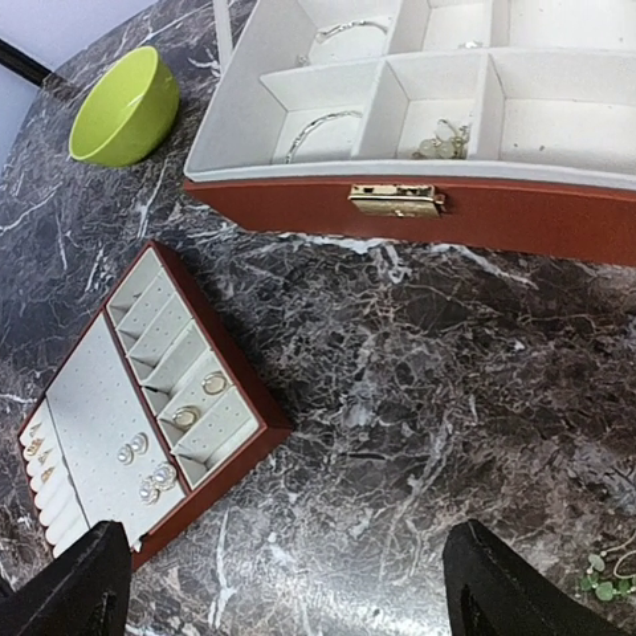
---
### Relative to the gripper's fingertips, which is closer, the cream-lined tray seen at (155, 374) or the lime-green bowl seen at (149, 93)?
the cream-lined tray

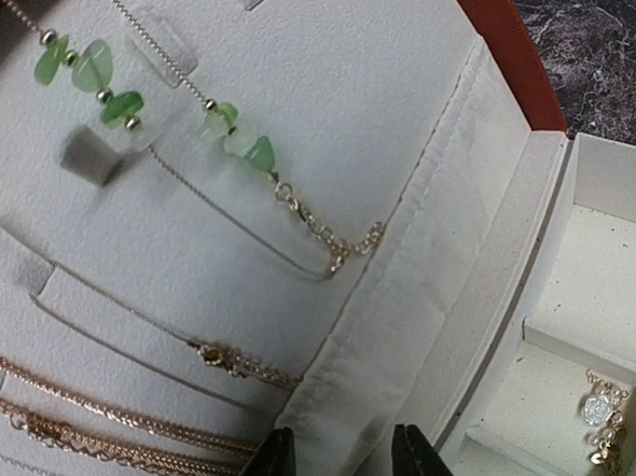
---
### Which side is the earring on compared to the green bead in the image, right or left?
right

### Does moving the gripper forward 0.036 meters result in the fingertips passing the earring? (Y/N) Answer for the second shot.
Y

